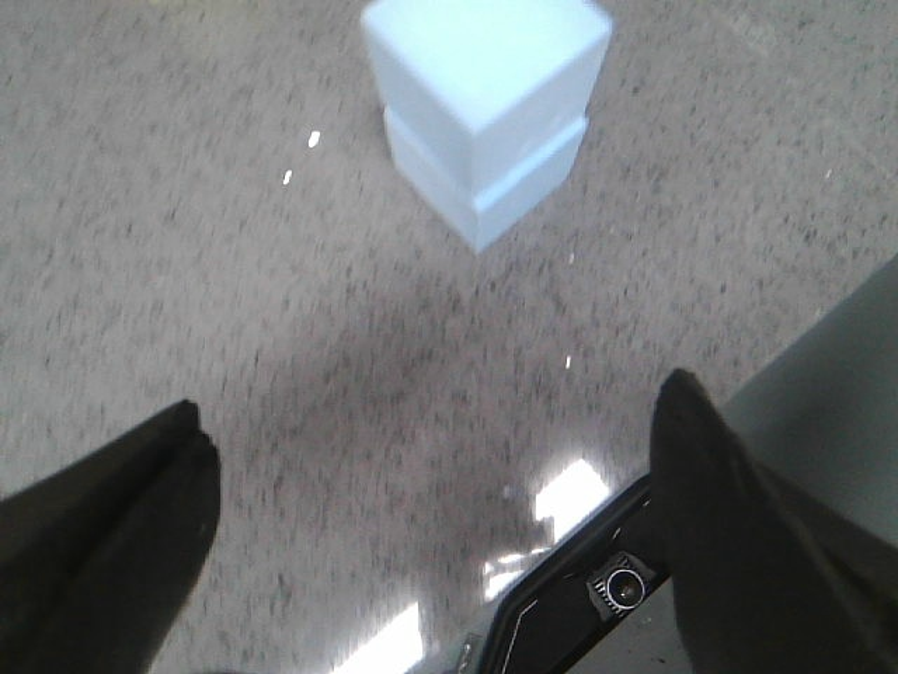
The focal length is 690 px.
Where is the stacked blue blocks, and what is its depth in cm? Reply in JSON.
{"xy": [484, 114], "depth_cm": 21.6}
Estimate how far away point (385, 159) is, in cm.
34.0
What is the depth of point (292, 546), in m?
0.298
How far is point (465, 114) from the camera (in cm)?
21.6
